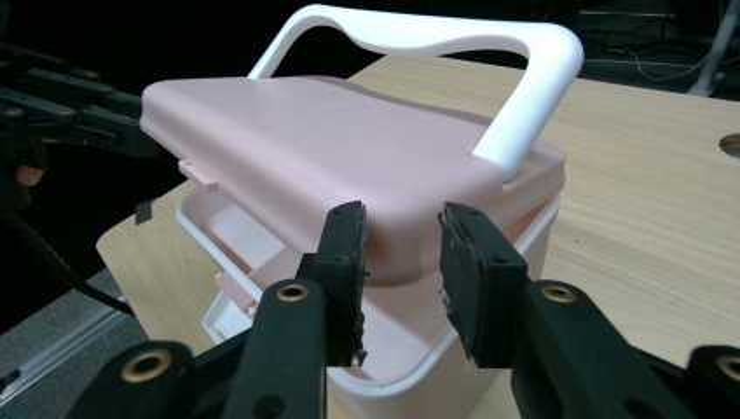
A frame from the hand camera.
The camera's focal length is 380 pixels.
Estimate the true distance between the surface at column 239, row 138 and the surface at column 328, row 121. Give it in millimeters. Reply in plain English.
Best guess: 46 millimeters.
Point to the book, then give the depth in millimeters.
I can't tell, because I don't see any book.
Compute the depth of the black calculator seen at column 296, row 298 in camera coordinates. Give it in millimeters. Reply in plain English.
I can't answer that: there isn't a black calculator in the photo.
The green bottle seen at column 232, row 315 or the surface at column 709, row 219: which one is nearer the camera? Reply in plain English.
I'd need a view that shows the green bottle, and this one doesn't.
Depth-wise, the surface at column 458, row 168 or the surface at column 210, row 332: which comes first? Reply in plain English.
The surface at column 458, row 168 is in front.
which of the surface at column 58, row 323 and the lid seen at column 332, row 149 does the camera see from farther away
Reply in plain English.
The surface at column 58, row 323 is the farther one.
